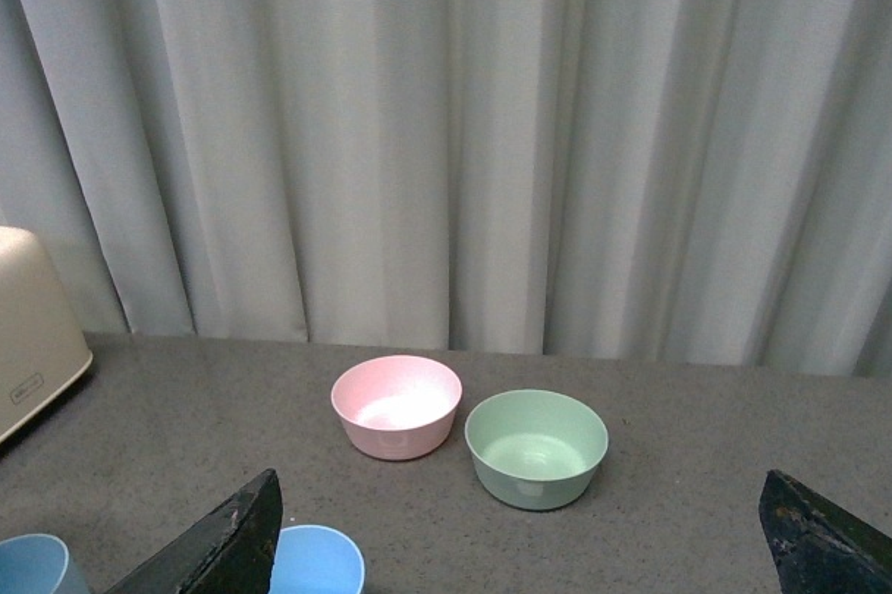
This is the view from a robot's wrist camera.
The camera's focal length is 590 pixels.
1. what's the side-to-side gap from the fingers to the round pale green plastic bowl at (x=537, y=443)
6.0 cm right
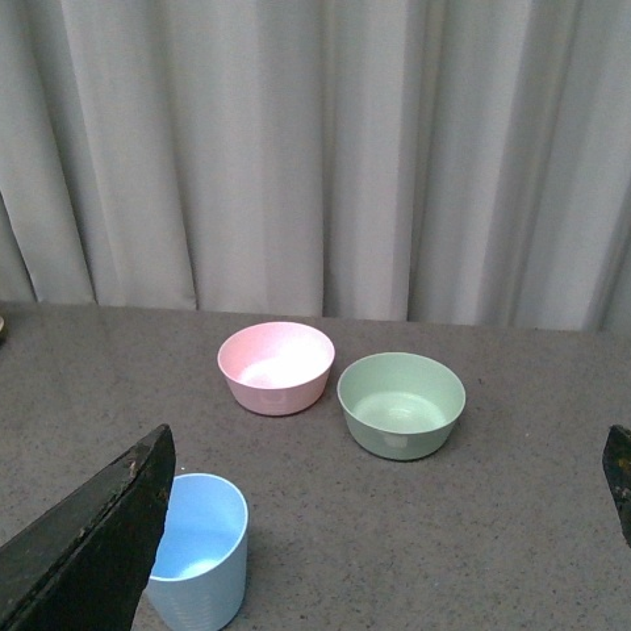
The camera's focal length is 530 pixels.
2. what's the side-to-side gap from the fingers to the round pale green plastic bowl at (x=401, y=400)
5.8 cm right
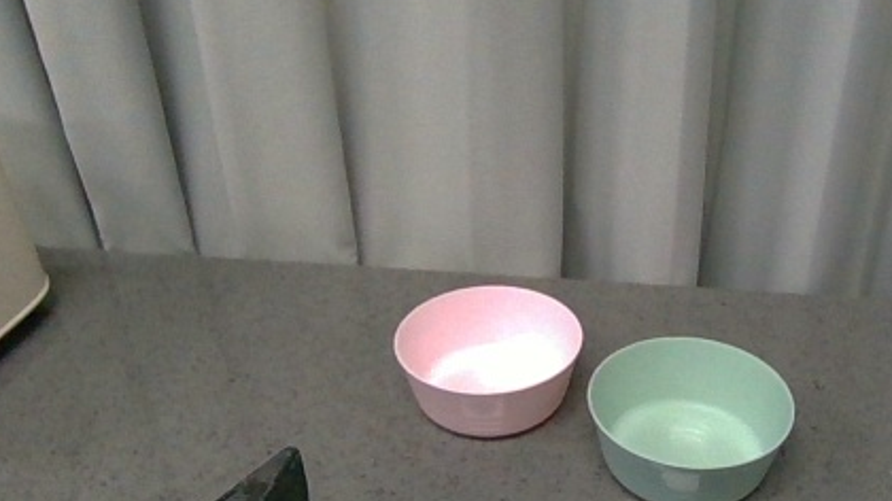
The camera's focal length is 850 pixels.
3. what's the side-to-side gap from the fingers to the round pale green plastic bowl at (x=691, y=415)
6.8 cm right
